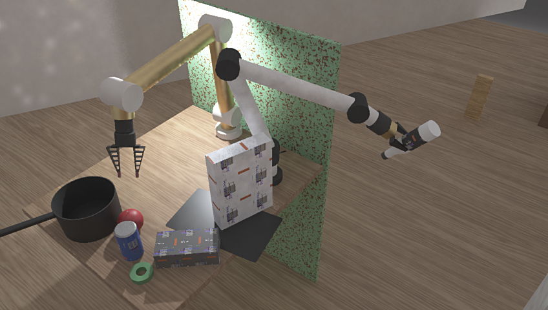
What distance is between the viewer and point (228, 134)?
1778 millimetres

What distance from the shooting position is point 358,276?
2.223 m

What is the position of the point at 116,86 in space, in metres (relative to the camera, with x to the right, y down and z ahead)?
(-0.457, -0.200, 1.239)

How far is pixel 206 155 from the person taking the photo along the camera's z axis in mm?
1263

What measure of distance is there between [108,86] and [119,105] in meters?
0.065

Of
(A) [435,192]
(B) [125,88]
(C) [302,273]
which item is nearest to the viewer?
(B) [125,88]

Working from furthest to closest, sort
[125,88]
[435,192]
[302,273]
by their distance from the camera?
1. [435,192]
2. [302,273]
3. [125,88]

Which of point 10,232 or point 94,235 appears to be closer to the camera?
point 10,232

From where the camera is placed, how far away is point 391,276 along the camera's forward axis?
7.290 feet

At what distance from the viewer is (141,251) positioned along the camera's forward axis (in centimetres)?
133.3

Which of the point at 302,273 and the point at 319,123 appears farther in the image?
the point at 302,273

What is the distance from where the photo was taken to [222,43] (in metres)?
1.531

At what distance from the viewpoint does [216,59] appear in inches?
61.74

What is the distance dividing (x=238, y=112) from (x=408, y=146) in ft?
2.270

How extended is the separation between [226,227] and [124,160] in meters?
0.563

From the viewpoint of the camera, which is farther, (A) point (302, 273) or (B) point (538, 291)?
(A) point (302, 273)

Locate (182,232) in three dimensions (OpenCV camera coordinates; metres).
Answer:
(-0.286, 0.242, 1.336)

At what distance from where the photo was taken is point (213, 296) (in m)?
2.140

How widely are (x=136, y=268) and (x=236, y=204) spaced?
360 millimetres

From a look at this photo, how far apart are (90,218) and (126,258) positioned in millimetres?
167

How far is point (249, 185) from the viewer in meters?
1.377

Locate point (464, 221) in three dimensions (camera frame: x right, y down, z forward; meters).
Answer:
(1.118, 0.393, 2.506)

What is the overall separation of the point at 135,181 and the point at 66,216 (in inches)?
10.34
